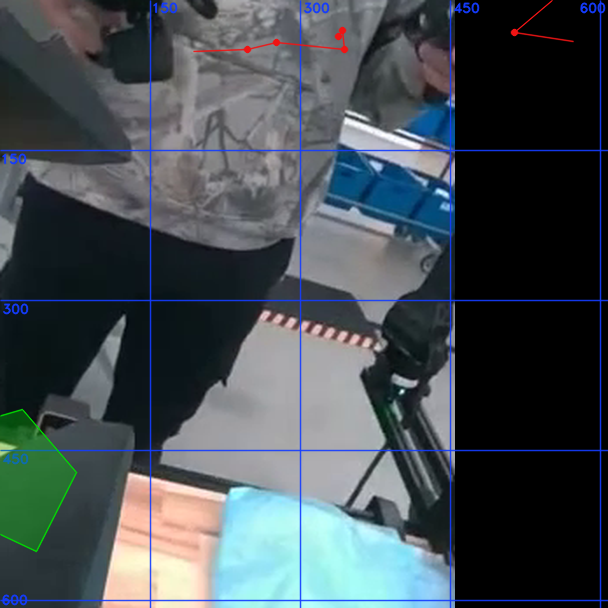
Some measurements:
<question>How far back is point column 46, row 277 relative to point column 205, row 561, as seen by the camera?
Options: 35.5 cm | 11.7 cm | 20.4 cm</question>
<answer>35.5 cm</answer>
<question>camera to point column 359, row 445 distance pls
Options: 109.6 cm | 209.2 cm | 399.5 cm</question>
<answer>209.2 cm</answer>
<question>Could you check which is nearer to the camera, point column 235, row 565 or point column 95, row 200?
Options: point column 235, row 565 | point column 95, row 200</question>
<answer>point column 235, row 565</answer>
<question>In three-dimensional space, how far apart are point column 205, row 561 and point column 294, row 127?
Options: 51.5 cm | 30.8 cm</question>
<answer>51.5 cm</answer>
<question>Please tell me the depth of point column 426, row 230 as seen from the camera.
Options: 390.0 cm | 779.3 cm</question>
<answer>390.0 cm</answer>
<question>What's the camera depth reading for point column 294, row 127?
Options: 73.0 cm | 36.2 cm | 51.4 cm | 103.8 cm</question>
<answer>73.0 cm</answer>
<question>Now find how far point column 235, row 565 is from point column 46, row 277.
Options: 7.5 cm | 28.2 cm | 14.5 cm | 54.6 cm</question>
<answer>54.6 cm</answer>
